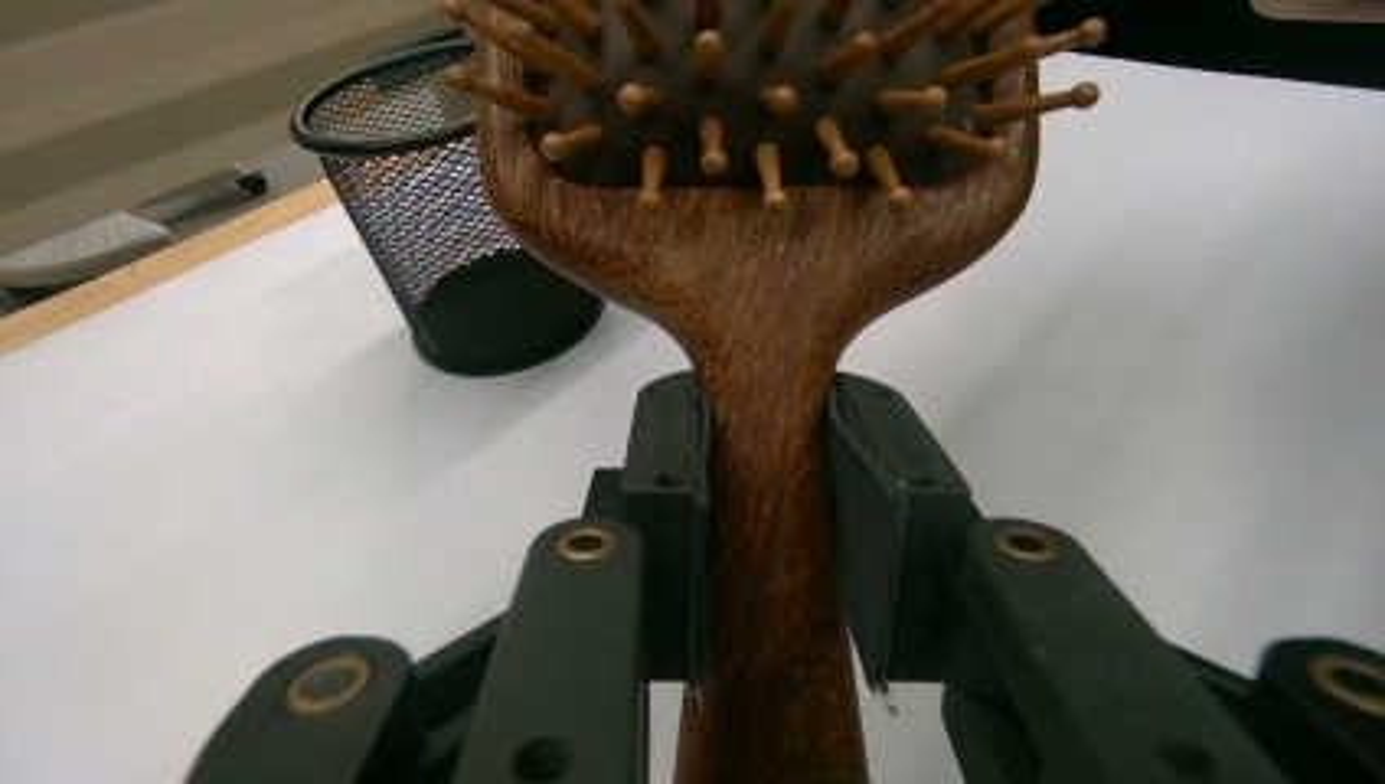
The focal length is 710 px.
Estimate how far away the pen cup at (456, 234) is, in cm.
26.2
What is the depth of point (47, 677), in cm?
20.2
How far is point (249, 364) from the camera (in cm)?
30.2
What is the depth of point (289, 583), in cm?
21.6
